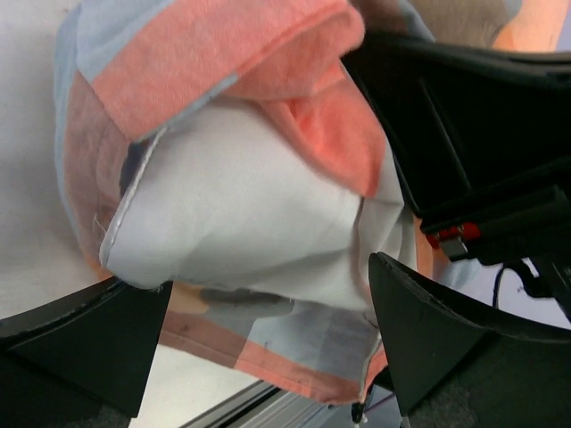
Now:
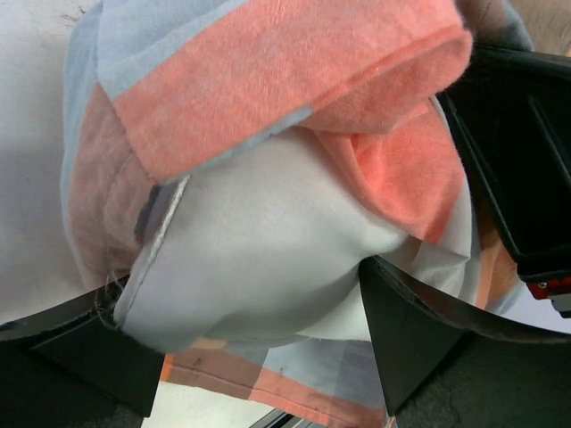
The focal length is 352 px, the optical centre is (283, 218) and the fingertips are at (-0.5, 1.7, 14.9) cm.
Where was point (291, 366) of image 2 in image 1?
[275, 341]
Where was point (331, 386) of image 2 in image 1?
[314, 361]
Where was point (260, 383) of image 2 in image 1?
[246, 355]
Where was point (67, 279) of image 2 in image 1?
[64, 242]
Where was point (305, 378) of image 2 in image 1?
[289, 353]
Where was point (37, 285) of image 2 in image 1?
[40, 246]
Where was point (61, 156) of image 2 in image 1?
[53, 132]
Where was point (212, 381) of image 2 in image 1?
[199, 347]
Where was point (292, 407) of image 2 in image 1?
[276, 379]
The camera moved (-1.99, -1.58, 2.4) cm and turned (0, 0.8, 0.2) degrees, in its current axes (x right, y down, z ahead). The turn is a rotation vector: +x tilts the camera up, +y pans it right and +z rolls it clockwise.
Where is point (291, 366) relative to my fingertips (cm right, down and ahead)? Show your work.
Same point in image 1: (275, 341)
Lens distortion: small
Without the rotation = (275, 341) rotated by (0, -0.8, -0.2) degrees = (271, 341)
Shift in y = 341 - 366 = -25 px
Pixels from centre = 341 - 218 = 123 px
Depth = (focal length * move down - pixels from centre * move ahead) / shift = (352 * (-1.58) - 123 * 2.4) / (-25) = (-556.16 - 295.2) / (-25) = -851.36 / (-25) = 34.1 cm
Right of the camera ~ 0.7 cm
Down from the camera ~ 14.5 cm
Offset = (right, down, depth) - fingertips = (0.7, 14.5, 34.1) - (-0.5, 1.7, 14.9) = (1.2, 12.8, 19.2) cm
Would closing now pinch that exact spot? no
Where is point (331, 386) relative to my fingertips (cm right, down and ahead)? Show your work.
Same point in image 1: (314, 361)
Lens distortion: small
Without the rotation = (314, 361) rotated by (0, -0.8, -0.2) degrees = (310, 361)
Shift in y = 361 - 386 = -25 px
Pixels from centre = 361 - 218 = 143 px
Depth = (focal length * move down - pixels from centre * move ahead) / shift = (352 * (-1.58) - 143 * 2.4) / (-25) = (-556.16 - 343.2) / (-25) = -899.36 / (-25) = 36.0 cm
Right of the camera ~ 4.9 cm
Down from the camera ~ 17.4 cm
Offset = (right, down, depth) - fingertips = (4.9, 17.4, 36.0) - (-0.5, 1.7, 14.9) = (5.4, 15.7, 21.1) cm
Would closing now pinch that exact spot? no
